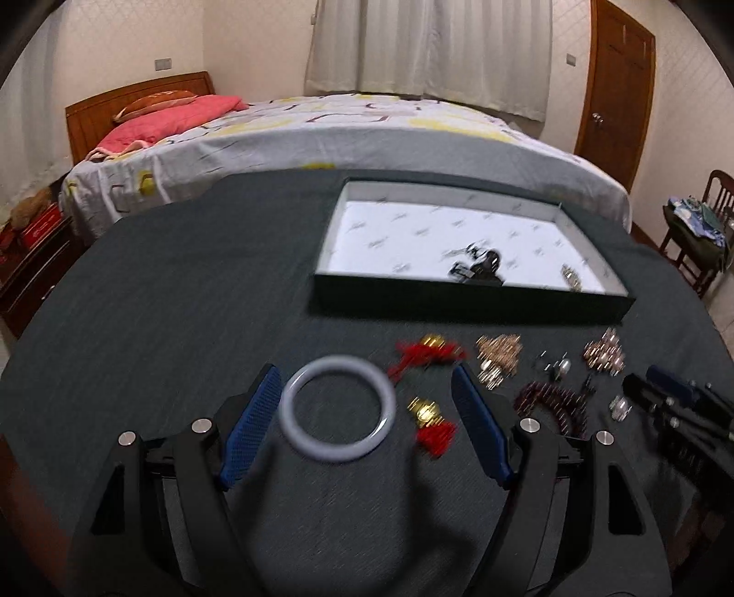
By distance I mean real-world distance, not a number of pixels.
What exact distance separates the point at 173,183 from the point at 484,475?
85.8 cm

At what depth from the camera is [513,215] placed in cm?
36.1

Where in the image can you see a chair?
[697, 234]

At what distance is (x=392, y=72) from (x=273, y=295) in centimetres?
184.4

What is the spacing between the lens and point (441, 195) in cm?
35.6

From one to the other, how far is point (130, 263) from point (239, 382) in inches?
10.41

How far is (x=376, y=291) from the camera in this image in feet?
0.676

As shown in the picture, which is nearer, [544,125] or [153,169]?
[153,169]

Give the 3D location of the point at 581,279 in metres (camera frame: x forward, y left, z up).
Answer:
(0.261, -0.249, 0.019)

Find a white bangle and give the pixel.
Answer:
(337, 409)

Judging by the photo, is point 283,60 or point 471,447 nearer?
point 471,447

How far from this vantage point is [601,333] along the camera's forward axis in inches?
8.02

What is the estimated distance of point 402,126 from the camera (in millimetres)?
527

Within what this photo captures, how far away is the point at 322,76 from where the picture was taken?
1438 millimetres

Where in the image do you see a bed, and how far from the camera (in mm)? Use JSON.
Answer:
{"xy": [367, 133], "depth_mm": 527}

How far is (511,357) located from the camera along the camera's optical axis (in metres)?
0.187

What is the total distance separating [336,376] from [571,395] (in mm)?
169

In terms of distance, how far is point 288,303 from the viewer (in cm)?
22.7

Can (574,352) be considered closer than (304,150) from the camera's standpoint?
Yes

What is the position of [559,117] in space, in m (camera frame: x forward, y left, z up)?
(1.406, -1.422, 1.322)
